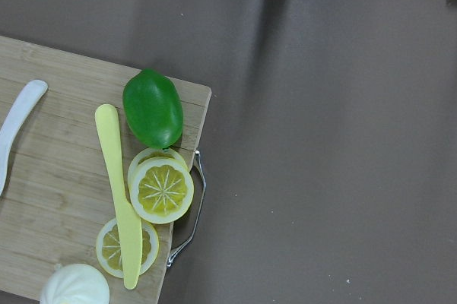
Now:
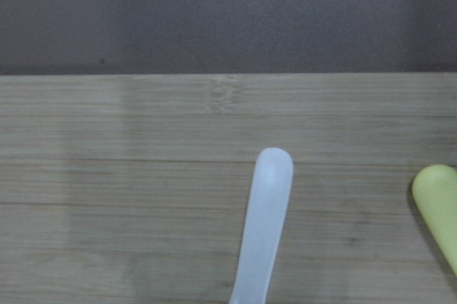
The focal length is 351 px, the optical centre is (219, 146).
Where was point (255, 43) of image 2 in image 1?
[56, 34]
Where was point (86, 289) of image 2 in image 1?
out of view
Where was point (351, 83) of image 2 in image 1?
[85, 61]
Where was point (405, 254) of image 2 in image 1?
[88, 144]
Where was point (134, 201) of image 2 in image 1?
out of view
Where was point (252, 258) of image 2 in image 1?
[9, 122]
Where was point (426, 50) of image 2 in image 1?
[133, 57]
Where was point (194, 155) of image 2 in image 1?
[6, 76]
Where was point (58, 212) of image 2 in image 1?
out of view
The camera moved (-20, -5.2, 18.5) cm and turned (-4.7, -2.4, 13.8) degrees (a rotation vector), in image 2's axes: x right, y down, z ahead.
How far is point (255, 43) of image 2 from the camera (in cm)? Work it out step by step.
Same point in image 1: (56, 34)
Lens distortion: small
With the camera's turn undone = (56, 34) rotated by (4.7, 2.4, -13.8) degrees = (44, 45)
Parallax in x = 44 − 255 = -211 px
Pixels from centre = 44 − 219 = -175 px
Depth = (focal length × move right − pixels from centre × move ahead) / parallax = (351 × (-20) − (-175) × 18.5) / (-211) = (-7020 − (-3237.5)) / (-211) = -3782.5 / (-211) = 17.9 cm
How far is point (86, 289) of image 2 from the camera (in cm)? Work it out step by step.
Same point in image 1: out of view, so can't triangulate
Estimated depth ≈ 17.5 cm
